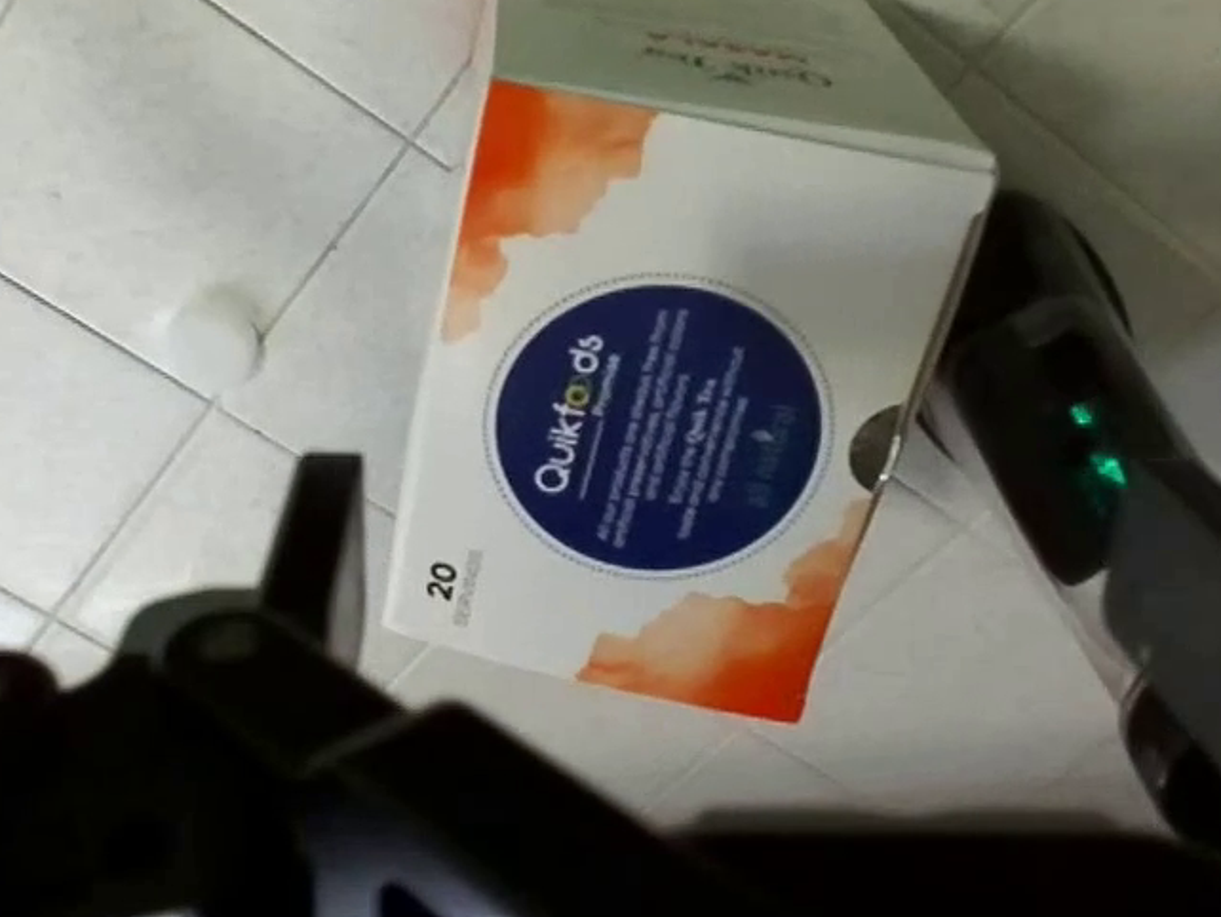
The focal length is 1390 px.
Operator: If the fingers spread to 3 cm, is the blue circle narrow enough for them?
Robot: no
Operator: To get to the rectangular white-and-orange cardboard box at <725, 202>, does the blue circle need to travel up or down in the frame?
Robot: up
